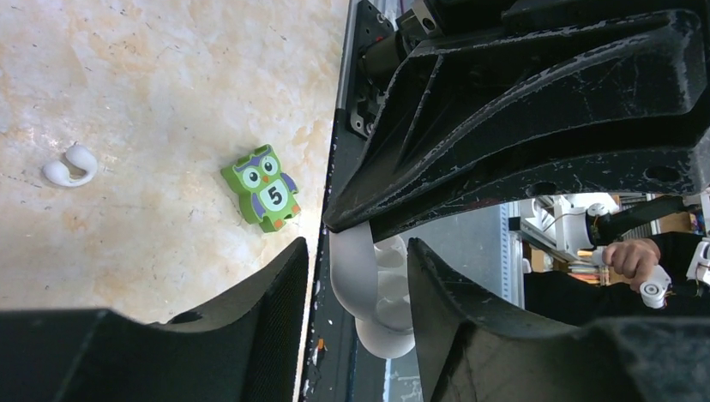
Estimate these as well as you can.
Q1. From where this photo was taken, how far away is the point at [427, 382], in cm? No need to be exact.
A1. Somewhere near 9 cm.

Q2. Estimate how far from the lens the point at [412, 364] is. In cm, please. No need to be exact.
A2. It's roughly 47 cm from the lens.

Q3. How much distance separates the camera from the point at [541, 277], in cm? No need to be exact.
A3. Roughly 98 cm from the viewpoint.

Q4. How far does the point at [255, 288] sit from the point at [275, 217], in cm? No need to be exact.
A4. Straight line: 24 cm.

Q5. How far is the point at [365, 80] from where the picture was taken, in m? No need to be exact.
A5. Close to 0.47 m.

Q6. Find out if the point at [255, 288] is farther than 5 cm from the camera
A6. yes

